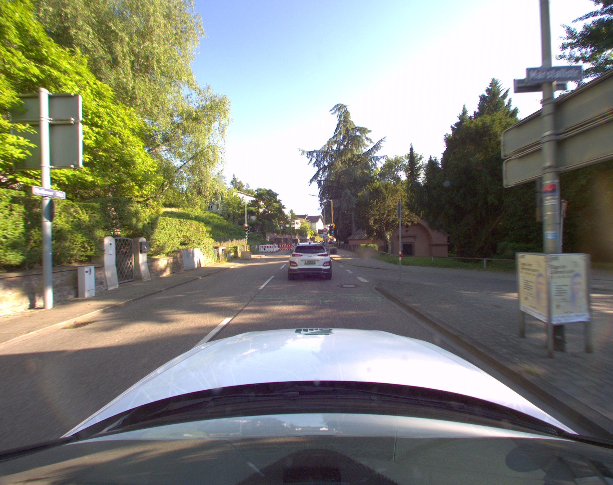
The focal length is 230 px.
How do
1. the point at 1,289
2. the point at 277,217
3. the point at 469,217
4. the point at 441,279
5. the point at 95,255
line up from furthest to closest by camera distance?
the point at 277,217
the point at 469,217
the point at 441,279
the point at 95,255
the point at 1,289

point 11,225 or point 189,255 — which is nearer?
point 11,225

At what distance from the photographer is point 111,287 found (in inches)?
324

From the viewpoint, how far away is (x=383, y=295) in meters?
6.61

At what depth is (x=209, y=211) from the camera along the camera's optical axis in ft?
182

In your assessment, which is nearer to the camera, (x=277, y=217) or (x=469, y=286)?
(x=469, y=286)

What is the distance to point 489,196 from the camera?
11.5 m

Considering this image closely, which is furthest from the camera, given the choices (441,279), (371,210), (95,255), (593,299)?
(371,210)

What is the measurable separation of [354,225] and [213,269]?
97.0ft

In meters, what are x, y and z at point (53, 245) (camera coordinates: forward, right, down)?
(6.00, -6.75, 0.11)

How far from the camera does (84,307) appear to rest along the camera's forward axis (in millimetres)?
5966

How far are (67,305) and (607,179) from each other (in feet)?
64.1

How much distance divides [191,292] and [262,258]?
641 inches

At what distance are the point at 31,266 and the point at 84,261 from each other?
155cm

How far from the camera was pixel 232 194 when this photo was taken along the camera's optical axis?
57.0 meters

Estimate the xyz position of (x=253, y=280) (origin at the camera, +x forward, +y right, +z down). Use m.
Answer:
(9.66, -2.41, 1.63)

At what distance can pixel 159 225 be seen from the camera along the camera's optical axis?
1140 centimetres

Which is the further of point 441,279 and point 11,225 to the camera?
point 441,279

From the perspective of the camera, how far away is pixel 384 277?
10.0 metres

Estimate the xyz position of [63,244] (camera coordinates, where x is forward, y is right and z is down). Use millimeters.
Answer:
(6888, -7426, 110)

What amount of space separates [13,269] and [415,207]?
1748 centimetres

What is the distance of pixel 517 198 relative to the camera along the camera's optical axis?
1097 cm

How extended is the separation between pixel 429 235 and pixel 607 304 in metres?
21.3
